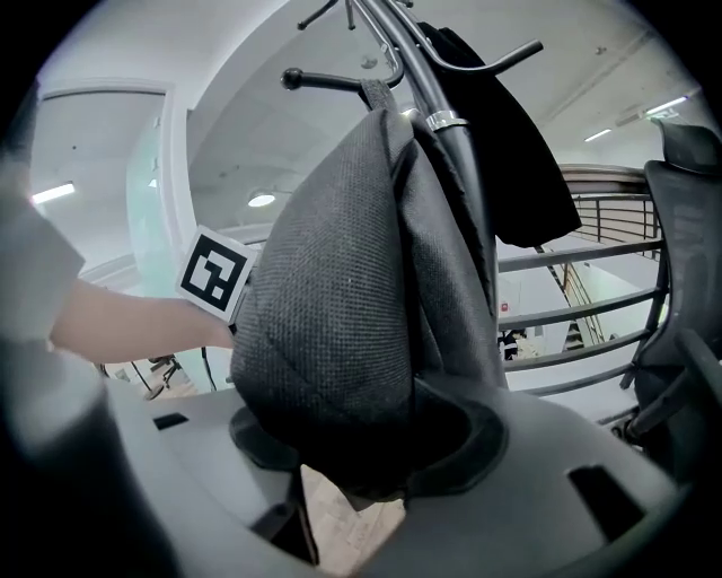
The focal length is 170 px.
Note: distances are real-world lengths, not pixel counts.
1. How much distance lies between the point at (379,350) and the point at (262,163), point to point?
165.3 inches
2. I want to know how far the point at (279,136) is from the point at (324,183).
150.9 inches
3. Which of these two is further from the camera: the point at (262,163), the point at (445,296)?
the point at (262,163)
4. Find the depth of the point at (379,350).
2.9 inches
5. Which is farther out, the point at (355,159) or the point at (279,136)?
the point at (279,136)
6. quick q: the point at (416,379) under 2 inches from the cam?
nope
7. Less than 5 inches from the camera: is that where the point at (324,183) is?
yep
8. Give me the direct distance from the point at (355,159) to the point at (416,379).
4.9 inches
